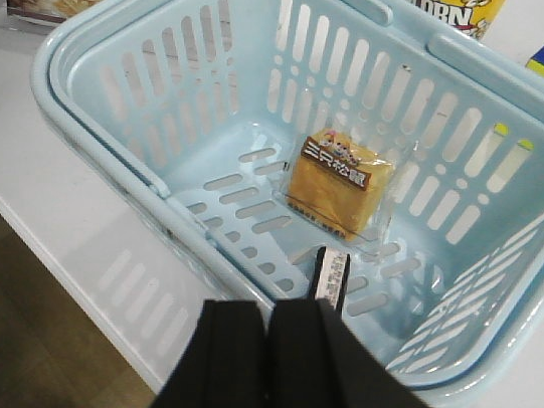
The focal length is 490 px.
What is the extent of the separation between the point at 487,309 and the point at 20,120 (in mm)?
471

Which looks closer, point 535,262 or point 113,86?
point 535,262

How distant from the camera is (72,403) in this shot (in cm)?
116.1

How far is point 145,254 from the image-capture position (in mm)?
440

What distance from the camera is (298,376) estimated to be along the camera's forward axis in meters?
0.086

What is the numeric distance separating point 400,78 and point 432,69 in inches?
1.09

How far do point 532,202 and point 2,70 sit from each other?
53.4 cm

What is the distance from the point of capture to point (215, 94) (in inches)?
17.84

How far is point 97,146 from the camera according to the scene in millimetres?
272

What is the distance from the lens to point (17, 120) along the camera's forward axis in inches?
20.06

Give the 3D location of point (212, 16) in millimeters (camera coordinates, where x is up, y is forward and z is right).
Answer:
(148, 392, -47)

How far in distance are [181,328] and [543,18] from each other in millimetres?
582

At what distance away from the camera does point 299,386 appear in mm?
83

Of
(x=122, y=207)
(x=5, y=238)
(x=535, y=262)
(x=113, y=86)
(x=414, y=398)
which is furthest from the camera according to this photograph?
(x=5, y=238)

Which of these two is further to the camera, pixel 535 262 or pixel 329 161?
pixel 329 161

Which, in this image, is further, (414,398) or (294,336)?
(294,336)

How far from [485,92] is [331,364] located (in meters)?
0.289

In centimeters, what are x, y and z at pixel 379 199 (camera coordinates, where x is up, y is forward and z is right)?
(0.4, 41.8, 9.0)

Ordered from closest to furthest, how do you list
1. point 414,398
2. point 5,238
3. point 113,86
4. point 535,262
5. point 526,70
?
point 414,398 → point 535,262 → point 526,70 → point 113,86 → point 5,238

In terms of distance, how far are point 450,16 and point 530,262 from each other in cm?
32.3

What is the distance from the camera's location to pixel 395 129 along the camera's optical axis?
0.397 metres

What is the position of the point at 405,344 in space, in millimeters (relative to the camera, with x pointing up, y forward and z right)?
(-108, 388, 103)

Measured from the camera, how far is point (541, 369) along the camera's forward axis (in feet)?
1.323
